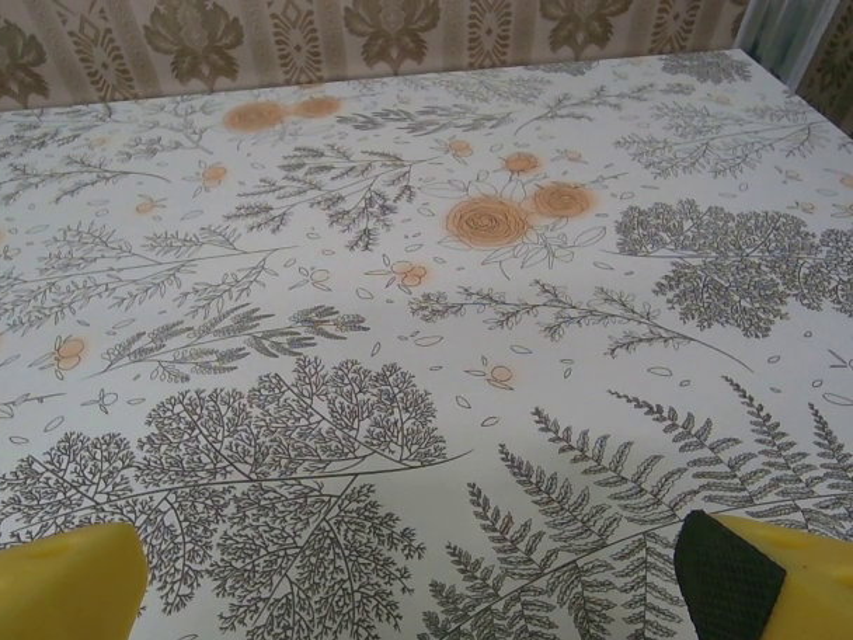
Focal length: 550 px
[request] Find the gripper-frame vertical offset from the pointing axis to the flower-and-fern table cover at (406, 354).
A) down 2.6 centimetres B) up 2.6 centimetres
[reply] A
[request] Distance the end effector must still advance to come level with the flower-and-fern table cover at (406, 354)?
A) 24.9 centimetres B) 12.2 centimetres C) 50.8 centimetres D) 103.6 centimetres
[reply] B
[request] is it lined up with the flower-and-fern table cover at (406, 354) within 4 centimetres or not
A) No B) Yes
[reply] B
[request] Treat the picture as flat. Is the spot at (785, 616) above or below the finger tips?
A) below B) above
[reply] A
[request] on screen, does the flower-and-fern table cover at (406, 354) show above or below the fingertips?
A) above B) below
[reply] A
